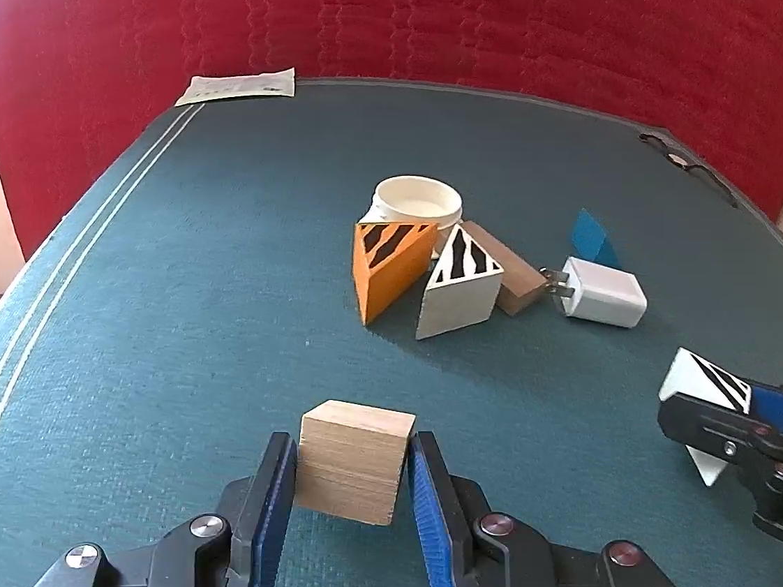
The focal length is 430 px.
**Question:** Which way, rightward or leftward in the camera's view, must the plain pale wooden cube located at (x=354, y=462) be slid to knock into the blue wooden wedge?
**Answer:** rightward

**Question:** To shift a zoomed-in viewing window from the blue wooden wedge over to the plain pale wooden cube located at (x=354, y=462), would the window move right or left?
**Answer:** left

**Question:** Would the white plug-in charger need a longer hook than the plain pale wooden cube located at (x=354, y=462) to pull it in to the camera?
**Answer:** yes

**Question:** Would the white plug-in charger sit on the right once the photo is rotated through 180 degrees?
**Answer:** no

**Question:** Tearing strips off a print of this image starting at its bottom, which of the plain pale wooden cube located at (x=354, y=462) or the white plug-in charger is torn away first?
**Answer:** the plain pale wooden cube

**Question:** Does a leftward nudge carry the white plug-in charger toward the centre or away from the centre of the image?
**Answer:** toward the centre

